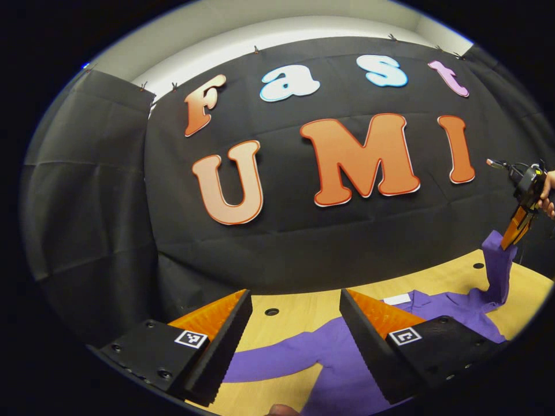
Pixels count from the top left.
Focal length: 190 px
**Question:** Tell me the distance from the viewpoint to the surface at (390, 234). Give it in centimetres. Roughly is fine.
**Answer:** approximately 60 centimetres

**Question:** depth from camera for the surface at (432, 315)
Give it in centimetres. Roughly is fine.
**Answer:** approximately 29 centimetres

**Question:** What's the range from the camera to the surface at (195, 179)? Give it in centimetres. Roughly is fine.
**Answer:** approximately 80 centimetres

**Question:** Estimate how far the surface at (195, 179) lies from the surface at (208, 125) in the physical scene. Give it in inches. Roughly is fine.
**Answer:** approximately 12 inches

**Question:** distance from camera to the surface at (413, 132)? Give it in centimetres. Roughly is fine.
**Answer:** approximately 49 centimetres

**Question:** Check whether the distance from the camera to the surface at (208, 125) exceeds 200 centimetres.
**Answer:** nope

